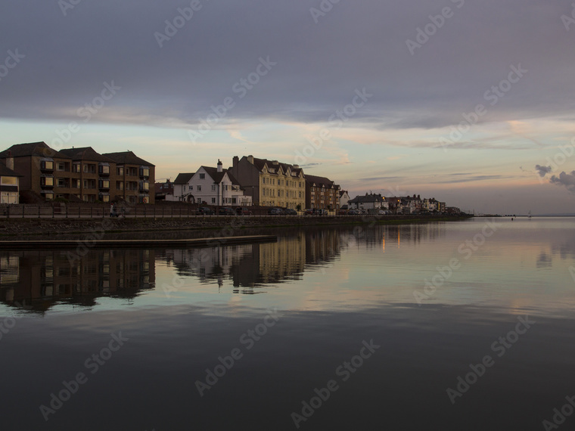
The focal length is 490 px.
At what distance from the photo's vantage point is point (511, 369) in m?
8.87

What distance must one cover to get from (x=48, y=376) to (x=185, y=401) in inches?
103

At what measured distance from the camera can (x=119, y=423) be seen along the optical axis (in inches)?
259

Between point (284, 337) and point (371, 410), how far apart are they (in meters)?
3.94

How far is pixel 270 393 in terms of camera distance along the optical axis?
7.61m

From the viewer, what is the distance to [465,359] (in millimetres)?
9351

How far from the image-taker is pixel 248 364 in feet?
29.4

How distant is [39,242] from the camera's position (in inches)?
1304

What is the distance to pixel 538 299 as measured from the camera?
53.0 ft

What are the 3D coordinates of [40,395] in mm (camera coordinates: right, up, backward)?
(-3743, -2736, -7350)

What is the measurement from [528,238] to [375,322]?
161ft

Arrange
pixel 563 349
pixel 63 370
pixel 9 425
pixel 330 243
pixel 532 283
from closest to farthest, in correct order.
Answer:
pixel 9 425 → pixel 63 370 → pixel 563 349 → pixel 532 283 → pixel 330 243

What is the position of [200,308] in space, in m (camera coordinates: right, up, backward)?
(-2.44, -2.63, -13.76)

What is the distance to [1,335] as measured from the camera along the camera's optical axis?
34.4 feet

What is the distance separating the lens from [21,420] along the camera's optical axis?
6.61 m

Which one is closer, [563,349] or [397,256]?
[563,349]

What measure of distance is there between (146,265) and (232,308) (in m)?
11.5

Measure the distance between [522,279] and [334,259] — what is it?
426 inches

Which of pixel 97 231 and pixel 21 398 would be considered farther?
pixel 97 231

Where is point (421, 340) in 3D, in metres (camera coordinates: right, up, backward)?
(2.88, -2.70, -10.64)

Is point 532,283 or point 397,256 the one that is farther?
point 397,256

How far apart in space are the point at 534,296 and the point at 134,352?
1327 centimetres

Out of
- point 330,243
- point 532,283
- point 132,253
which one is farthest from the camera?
point 330,243
